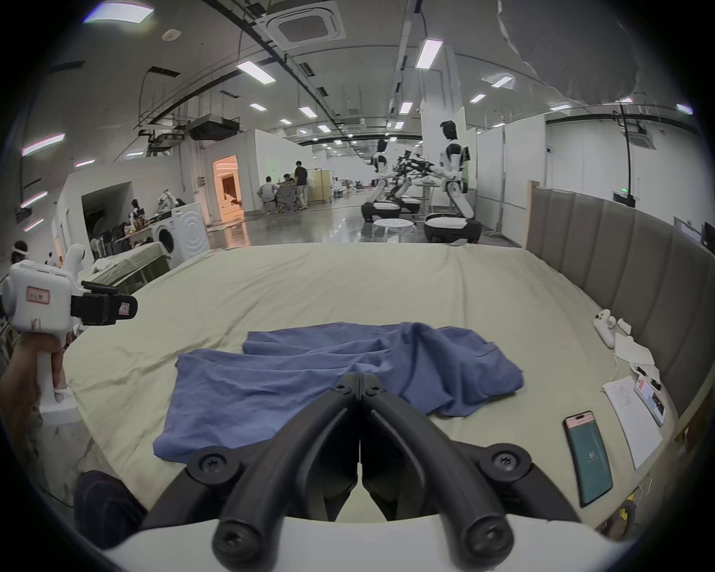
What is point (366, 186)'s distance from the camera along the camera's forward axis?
6.96m

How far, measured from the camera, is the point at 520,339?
35.8 centimetres

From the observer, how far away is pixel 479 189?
11.076 ft

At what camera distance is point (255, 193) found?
633.0 cm

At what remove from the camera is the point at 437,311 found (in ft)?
1.59

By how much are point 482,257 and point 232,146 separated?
8.26 m

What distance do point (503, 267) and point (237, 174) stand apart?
8228mm

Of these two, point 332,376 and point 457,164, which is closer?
point 332,376

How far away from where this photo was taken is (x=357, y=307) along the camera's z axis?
1.711ft

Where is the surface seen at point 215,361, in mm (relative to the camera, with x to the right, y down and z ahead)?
(-283, 150, 346)

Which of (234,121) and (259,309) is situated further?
(234,121)

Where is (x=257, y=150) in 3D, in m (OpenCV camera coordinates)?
(-3.358, -4.560, 5.646)

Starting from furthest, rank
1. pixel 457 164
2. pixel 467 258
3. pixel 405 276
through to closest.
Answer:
pixel 457 164 > pixel 467 258 > pixel 405 276

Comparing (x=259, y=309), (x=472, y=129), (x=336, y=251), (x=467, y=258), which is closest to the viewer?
(x=259, y=309)

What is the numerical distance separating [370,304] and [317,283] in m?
0.21

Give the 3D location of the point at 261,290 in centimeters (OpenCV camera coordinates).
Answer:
(-29.8, 1.3, 61.9)

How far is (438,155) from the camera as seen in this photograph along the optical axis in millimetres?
4823

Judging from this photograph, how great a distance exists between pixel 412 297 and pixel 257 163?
7561 mm

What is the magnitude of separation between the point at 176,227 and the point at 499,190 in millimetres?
4627

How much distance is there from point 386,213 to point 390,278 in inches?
132.49

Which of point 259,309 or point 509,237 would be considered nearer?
point 259,309

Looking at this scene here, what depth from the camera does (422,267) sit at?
0.73 meters

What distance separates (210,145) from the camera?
17.539ft
